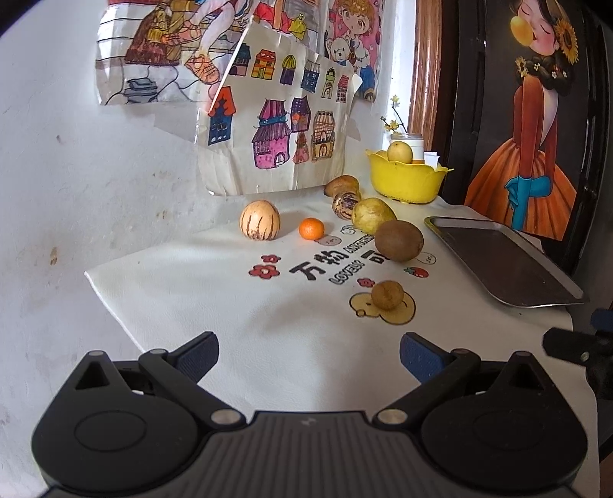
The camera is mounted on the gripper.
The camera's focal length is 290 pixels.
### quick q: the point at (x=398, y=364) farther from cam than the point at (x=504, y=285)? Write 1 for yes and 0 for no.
0

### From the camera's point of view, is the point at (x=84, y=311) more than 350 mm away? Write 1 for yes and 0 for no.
0

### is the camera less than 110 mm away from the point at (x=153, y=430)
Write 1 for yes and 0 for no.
1

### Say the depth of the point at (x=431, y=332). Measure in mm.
226 mm from the camera.

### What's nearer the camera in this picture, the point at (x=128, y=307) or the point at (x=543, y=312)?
The point at (x=128, y=307) sits closer.

